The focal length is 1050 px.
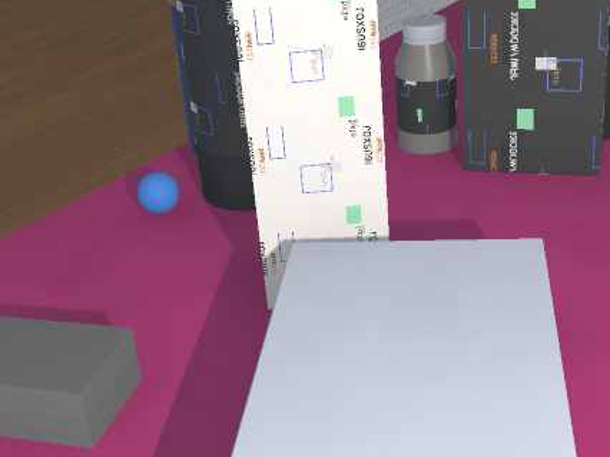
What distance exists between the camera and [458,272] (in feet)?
1.632

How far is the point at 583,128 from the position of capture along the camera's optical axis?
0.684m

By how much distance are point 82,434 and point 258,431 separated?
0.383 feet

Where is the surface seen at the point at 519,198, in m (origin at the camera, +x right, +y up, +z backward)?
(0.137, 0.019, -0.677)

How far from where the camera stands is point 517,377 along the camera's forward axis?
1.375 ft

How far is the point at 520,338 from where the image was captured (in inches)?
17.46

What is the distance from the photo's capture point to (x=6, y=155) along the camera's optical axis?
2833 mm

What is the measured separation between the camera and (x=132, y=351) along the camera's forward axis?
516 mm

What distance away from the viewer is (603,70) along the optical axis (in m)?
0.664

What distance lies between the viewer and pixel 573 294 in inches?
22.35

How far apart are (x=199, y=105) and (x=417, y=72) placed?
15.7 cm

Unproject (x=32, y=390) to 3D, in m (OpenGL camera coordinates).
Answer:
(-0.125, -0.074, -0.475)

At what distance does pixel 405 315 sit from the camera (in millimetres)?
467

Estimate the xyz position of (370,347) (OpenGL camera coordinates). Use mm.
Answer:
(28, -51, -447)
